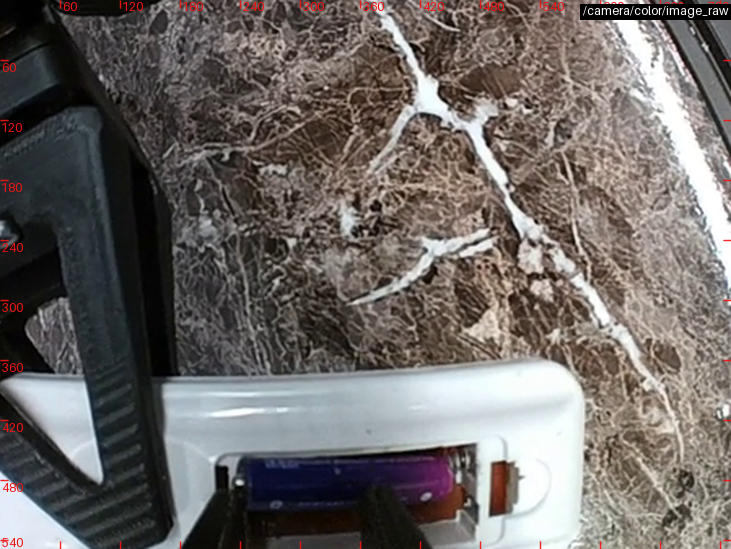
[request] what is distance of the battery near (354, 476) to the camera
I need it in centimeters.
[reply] 9.4
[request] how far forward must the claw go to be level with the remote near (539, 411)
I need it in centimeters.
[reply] 1.3
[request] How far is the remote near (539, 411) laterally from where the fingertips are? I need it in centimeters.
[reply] right by 4.7
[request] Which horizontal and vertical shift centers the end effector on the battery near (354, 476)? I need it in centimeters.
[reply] right by 0.9, then up by 0.5
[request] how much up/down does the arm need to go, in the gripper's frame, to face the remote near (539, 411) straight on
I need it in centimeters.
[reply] up by 1.0
